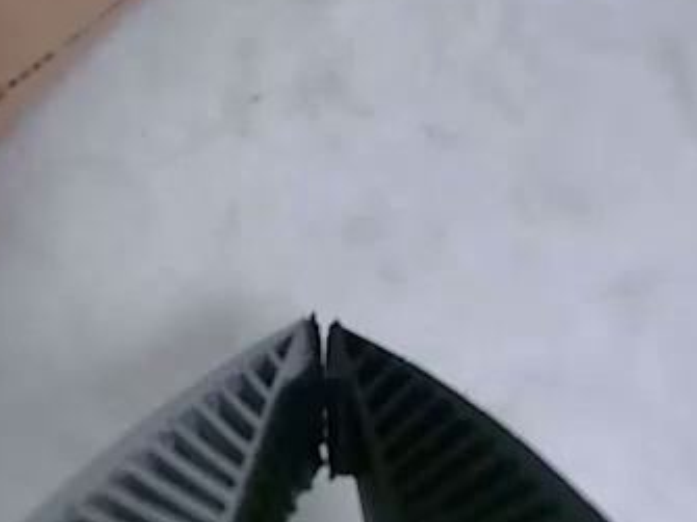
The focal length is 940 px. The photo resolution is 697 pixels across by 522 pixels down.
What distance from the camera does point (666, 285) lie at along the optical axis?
0.173 m

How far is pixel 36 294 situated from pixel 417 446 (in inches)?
4.28

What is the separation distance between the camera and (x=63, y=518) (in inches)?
3.75

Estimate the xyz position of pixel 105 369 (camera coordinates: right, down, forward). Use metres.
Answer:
(-0.047, 0.021, 0.187)

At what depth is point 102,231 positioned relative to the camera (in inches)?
7.51

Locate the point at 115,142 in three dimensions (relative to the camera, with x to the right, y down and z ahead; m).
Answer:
(-0.048, -0.024, 0.194)

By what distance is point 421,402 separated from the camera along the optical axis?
117 millimetres

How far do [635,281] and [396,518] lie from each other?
89 mm

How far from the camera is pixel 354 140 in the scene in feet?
0.609

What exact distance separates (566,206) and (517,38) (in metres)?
0.035

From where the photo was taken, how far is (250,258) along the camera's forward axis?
0.610 ft

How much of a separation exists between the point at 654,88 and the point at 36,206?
0.411 feet

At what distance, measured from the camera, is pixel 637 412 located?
0.560ft

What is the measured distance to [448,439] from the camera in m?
0.109

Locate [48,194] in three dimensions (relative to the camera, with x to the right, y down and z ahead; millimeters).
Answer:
(-61, -14, 194)

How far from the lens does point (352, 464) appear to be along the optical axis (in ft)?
0.403

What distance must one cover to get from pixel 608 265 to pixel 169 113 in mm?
92

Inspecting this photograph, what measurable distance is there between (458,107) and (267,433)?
92 mm
